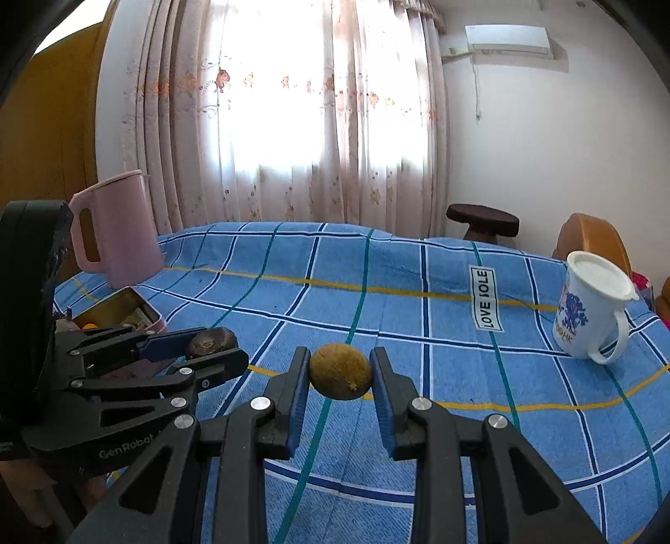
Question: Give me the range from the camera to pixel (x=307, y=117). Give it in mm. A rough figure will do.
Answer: 1137 mm.

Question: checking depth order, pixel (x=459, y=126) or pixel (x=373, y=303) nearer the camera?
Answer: Pixel (x=373, y=303).

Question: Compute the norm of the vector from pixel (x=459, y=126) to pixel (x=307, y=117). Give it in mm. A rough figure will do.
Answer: 1620 mm.

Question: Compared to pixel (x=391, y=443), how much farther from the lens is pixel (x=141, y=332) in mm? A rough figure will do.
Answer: 72 mm.

